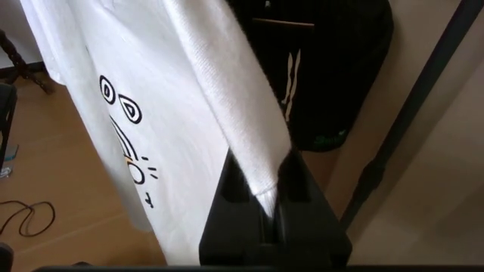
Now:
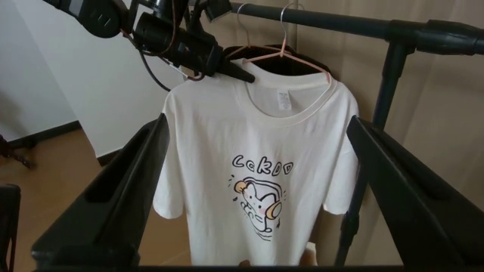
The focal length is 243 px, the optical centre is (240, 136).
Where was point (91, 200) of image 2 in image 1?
on the gripper
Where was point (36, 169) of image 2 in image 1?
[53, 94]
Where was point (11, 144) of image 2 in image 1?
[30, 66]
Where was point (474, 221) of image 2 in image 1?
on the gripper
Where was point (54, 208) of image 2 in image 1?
[67, 133]
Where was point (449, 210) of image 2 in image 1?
on the gripper
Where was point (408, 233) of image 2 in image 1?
on the gripper
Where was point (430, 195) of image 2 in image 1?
on the gripper
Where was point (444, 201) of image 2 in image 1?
on the gripper
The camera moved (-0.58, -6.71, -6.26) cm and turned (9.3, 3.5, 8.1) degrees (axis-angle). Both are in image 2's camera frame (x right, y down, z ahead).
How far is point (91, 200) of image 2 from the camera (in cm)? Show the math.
Match in image 1: it moves with the camera, so can't triangulate
Depth by eye ≈ 8.8 cm
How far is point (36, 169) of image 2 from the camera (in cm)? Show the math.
Match in image 1: (53, 94)
Lens distortion: small
Corrected for the turn = (53, 94) rotated by (-9.3, -3.5, -8.1) degrees = (28, 162)
Disparity in x = 28 - 36 = -8 px, too small to triangulate
Depth by eye ≈ 183.6 cm
